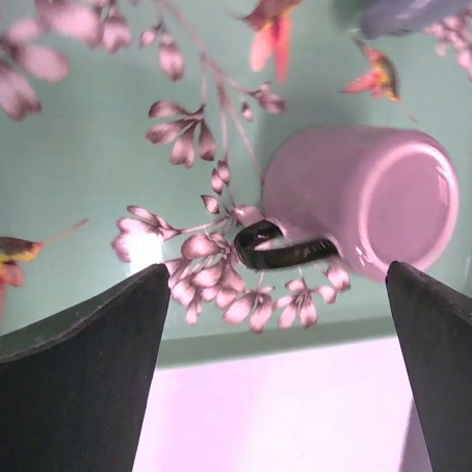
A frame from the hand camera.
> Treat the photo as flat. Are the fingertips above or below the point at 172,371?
Above.
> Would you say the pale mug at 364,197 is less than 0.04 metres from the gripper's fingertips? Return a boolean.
False
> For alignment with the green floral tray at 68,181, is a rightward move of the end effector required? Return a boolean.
False
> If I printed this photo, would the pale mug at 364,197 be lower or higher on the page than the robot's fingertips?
Higher.
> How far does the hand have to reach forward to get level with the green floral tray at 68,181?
About 3 inches.
